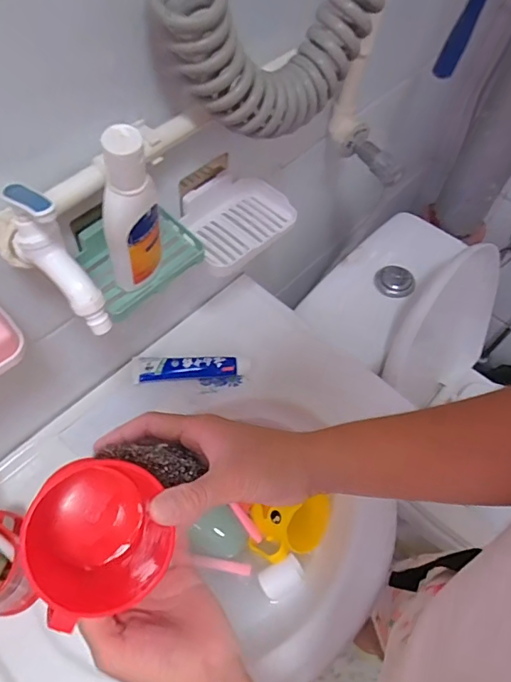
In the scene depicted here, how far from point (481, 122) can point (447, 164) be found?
1.236ft

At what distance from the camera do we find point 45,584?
23.4 centimetres

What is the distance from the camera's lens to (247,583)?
593 mm

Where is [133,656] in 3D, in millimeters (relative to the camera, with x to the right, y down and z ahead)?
(-73, 190, 261)

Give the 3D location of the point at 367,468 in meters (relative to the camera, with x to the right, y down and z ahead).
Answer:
(0.071, 0.083, 0.302)

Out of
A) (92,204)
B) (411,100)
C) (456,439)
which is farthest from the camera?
(411,100)

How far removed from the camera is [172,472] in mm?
294

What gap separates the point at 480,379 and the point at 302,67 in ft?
2.820

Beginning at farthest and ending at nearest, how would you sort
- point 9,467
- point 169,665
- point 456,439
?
1. point 9,467
2. point 456,439
3. point 169,665

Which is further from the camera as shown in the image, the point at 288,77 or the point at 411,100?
the point at 411,100

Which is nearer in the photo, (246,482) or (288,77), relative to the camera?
(246,482)

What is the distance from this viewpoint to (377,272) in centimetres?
89.0

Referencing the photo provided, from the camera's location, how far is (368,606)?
0.560 m

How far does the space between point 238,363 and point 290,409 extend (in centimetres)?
10.3

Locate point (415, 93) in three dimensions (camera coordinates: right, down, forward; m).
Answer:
(0.307, -0.473, 1.010)

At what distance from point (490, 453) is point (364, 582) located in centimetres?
36.1

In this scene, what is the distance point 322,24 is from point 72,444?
556 mm

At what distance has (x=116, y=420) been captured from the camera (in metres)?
0.643

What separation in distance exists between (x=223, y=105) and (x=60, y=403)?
0.433m

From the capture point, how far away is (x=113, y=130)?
1.171 feet

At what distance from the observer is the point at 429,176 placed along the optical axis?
51.00 inches

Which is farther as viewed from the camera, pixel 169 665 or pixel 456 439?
pixel 456 439

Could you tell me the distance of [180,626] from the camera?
28.9 centimetres
